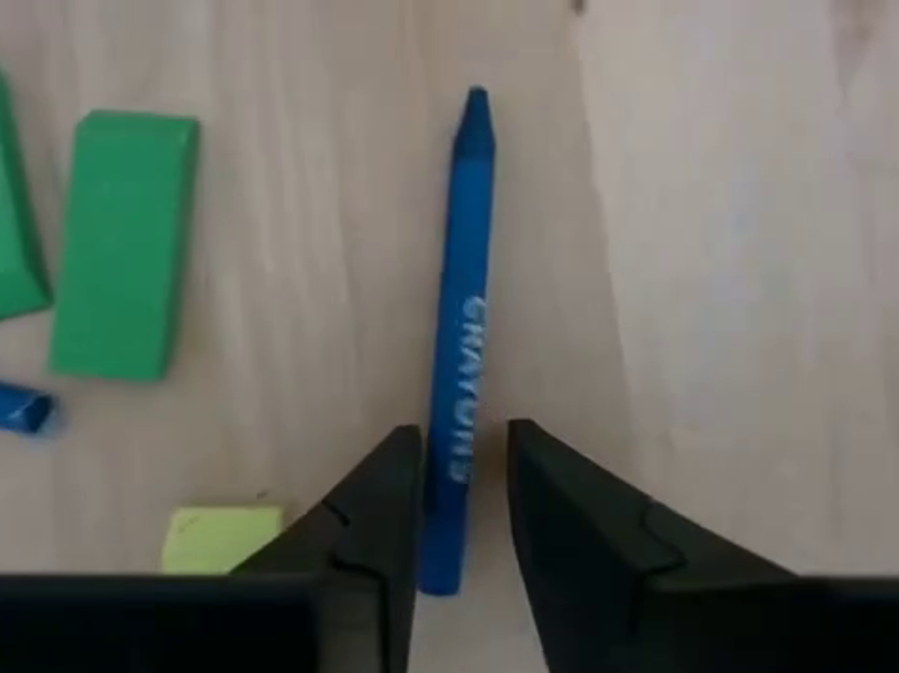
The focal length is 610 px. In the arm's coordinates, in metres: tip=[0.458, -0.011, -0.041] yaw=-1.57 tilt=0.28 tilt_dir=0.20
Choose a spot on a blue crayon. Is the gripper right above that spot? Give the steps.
Blue crayon: pixel (453, 341)
Going straight down, the gripper lands at: (459, 447)
Error right in the image ≈ -0.002 m
Error up in the image ≈ 0.019 m
Image right, in the arm's axes = (cos(yaw), sin(yaw)) = (cos(-1.57), sin(-1.57)) = (0.001, -1.000)
Image up, in the arm's axes = (-sin(yaw), cos(yaw)) = (1.000, 0.001)
Move = error right × image right + error up × image up = -0.002 × (0.001, -1.000) + 0.019 × (1.000, 0.001) = (0.019, 0.002) m
Goal = tip + move = (0.458, -0.011) + (0.019, 0.002) = (0.477, -0.009) m
Distance to move = √(0.019² + 0.002²) = 0.019 m
Lined up (within 0.02 m)? 0.019 < 0.02, so yes
